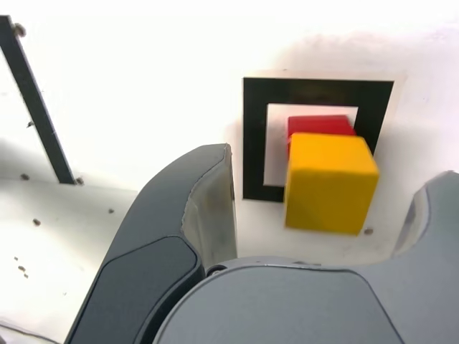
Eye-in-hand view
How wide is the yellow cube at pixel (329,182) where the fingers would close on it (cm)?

4.2 cm

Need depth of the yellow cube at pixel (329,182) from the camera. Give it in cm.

13.6 cm

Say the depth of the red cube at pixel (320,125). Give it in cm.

18.7 cm

